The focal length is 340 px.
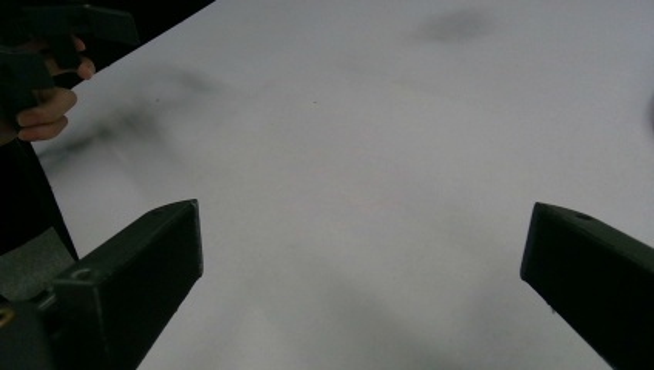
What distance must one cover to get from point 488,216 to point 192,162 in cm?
23.1

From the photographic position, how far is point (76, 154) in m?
0.36

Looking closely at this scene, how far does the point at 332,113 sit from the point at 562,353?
204mm

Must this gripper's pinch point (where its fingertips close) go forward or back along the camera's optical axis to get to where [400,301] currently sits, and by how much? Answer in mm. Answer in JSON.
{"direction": "forward", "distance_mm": 48}

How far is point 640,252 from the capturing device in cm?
6.6

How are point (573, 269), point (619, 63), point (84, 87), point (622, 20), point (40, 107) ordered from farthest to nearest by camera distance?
point (84, 87) → point (40, 107) → point (622, 20) → point (619, 63) → point (573, 269)

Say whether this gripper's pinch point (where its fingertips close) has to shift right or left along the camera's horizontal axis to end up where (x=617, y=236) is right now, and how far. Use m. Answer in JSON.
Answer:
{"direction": "right", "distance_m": 0.054}

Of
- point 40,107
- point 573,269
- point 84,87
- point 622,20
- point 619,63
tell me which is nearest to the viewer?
point 573,269

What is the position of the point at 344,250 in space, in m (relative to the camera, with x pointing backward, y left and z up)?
(-0.187, -0.010, -0.037)

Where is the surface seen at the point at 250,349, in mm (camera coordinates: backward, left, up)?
(-170, 38, -84)

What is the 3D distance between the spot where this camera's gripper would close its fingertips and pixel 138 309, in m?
0.07

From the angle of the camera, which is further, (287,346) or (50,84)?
(50,84)

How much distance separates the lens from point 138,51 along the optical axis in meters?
0.51

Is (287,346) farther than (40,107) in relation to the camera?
No

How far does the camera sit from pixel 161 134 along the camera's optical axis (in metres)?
0.33

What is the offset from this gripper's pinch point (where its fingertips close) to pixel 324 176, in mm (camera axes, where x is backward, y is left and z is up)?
(-115, 10, 12)

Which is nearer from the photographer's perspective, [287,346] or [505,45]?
[287,346]

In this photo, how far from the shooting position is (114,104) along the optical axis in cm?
41.1

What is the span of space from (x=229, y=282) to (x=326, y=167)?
3.82 inches

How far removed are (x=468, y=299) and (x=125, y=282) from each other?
0.14 metres

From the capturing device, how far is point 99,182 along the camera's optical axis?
1.020 feet

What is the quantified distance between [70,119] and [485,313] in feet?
1.65

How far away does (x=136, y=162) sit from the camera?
0.31 metres

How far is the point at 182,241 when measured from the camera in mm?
80

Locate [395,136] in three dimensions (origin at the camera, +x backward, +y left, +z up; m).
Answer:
(-0.230, -0.047, 0.033)

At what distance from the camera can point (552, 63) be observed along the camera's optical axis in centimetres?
22.4

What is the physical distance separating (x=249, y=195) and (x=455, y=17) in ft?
0.78
